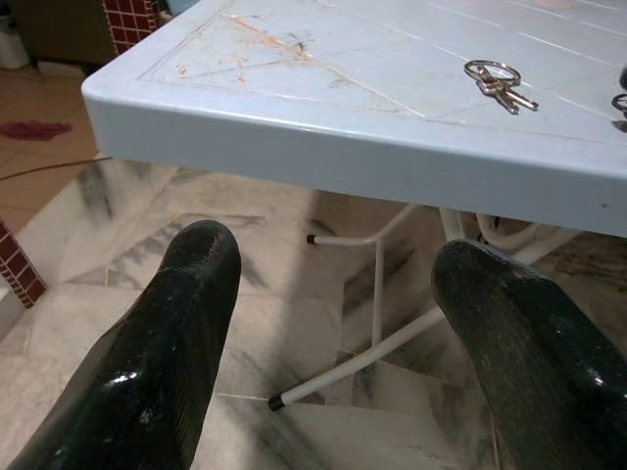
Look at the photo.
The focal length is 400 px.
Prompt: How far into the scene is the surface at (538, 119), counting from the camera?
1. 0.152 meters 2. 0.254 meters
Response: 2.

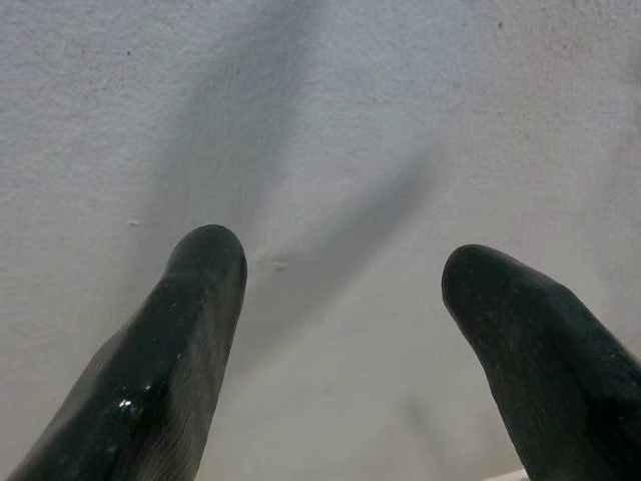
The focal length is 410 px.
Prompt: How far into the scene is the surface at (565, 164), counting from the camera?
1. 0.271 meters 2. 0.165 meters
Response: 1.

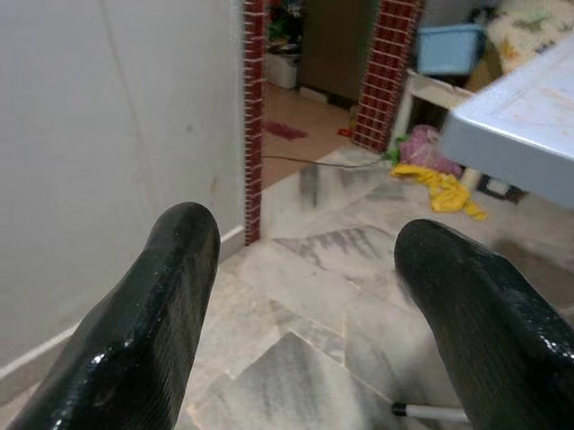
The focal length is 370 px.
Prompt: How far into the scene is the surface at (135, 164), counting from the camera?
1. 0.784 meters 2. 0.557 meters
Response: 1.

